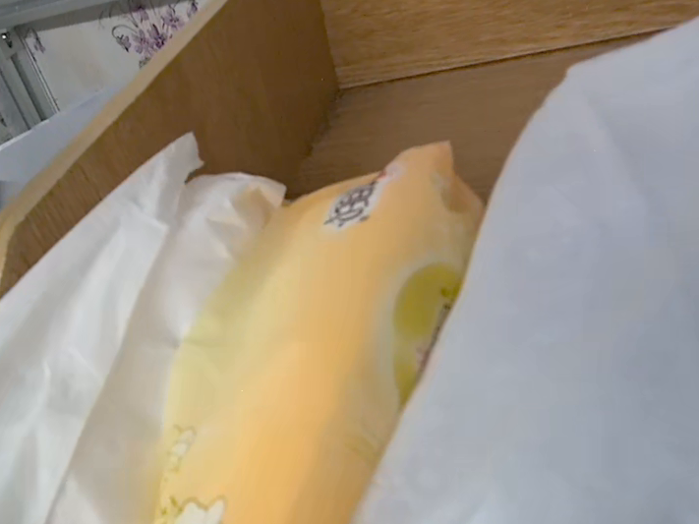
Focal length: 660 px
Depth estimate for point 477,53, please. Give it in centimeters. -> approximately 34.0 cm
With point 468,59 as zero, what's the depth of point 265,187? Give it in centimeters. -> approximately -19.1 cm
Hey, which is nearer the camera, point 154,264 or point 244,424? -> point 244,424
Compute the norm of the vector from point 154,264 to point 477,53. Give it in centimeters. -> approximately 24.6 cm
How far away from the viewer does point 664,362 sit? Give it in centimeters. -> approximately 9.3 cm
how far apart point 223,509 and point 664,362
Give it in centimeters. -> approximately 6.1 cm
